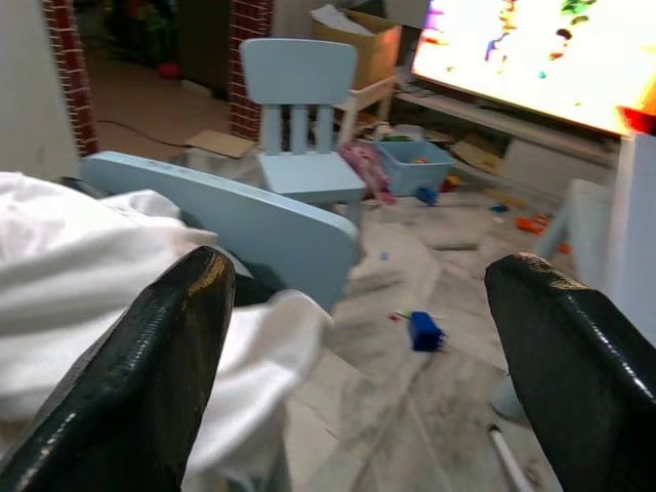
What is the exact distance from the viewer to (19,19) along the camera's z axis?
967mm

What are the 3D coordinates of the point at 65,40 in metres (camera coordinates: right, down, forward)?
(-0.660, -0.513, 1.050)

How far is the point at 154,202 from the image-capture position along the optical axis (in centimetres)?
44.2

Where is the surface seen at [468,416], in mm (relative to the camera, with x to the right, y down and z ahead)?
(346, 421, 1014)

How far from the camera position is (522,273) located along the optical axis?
0.088 meters

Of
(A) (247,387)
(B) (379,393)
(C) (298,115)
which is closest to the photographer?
(A) (247,387)

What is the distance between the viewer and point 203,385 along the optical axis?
0.269ft

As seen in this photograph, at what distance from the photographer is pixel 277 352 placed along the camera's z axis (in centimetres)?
23.7

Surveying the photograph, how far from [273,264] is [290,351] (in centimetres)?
26.8

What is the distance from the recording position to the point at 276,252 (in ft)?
1.601

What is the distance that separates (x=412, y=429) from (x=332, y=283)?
2.111ft

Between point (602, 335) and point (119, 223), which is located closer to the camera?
point (602, 335)

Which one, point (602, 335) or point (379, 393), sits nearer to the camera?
point (602, 335)

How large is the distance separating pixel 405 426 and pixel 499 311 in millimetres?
974

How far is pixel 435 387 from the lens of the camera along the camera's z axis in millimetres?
1062

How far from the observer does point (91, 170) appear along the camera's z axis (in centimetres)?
50.3

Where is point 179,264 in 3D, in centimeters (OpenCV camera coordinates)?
(-3.0, 0.4, 8.5)

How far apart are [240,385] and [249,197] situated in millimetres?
278

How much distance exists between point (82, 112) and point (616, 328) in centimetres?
135.7

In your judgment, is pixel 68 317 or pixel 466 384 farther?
pixel 466 384

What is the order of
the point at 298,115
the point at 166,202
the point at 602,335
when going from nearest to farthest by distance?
the point at 602,335, the point at 166,202, the point at 298,115

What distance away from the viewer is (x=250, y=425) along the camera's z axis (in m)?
0.214
